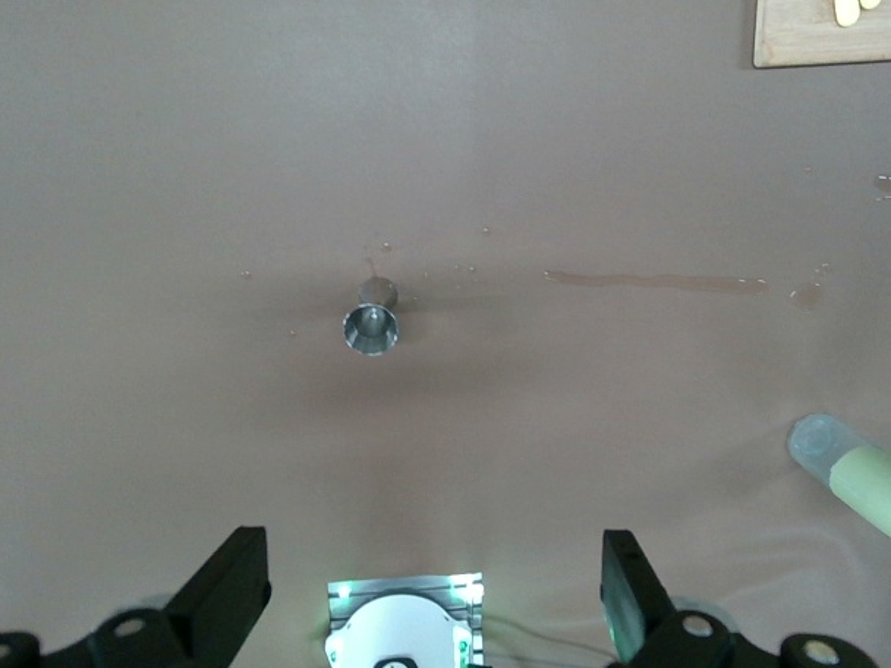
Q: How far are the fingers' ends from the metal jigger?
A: 36.7 centimetres
